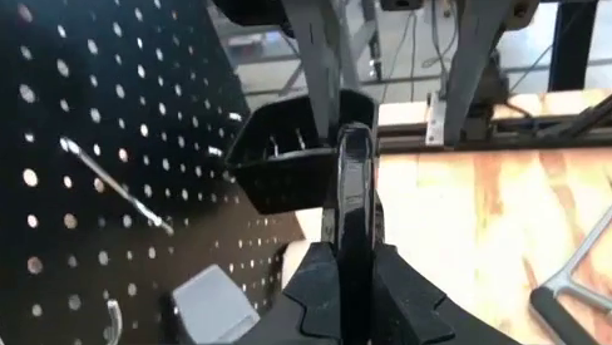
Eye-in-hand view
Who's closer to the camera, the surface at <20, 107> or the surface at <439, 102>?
The surface at <20, 107>.
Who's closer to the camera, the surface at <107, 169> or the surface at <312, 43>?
The surface at <312, 43>.
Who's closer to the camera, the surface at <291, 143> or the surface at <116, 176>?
The surface at <116, 176>.
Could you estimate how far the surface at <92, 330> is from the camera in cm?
18.5 centimetres.
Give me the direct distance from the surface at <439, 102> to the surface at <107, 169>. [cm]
71.5 centimetres.
